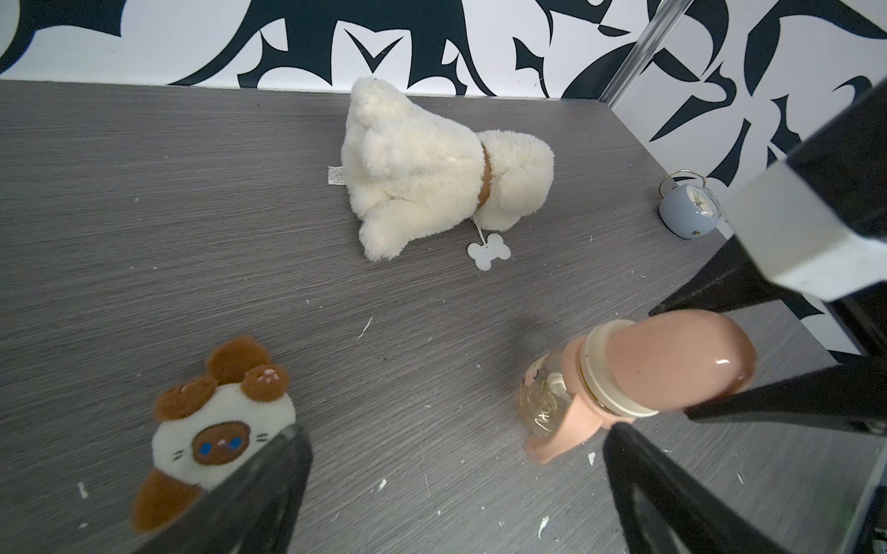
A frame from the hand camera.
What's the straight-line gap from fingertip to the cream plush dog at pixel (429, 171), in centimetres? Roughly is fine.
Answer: 23 cm
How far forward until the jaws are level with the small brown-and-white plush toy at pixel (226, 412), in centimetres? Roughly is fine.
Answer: 7 cm
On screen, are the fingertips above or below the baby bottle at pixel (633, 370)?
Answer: below
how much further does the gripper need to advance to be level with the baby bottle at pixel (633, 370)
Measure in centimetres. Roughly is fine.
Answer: 7 cm
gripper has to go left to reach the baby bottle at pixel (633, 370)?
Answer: nope
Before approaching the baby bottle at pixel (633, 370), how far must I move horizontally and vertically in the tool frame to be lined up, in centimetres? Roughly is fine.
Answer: 10 cm right / 4 cm down
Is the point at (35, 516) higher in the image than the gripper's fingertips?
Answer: nope
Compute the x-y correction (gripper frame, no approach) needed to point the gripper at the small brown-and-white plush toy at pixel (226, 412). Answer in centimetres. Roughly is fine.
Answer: 14 cm left / 7 cm down
